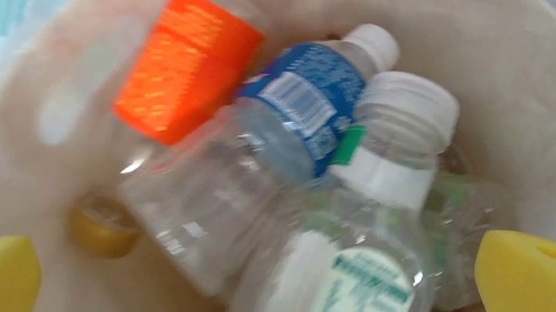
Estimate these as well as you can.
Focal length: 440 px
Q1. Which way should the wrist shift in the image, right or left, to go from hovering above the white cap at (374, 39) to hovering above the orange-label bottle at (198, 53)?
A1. left

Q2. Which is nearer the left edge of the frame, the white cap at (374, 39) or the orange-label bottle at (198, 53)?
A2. the orange-label bottle

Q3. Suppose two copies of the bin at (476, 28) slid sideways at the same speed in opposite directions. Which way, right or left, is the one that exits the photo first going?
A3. right

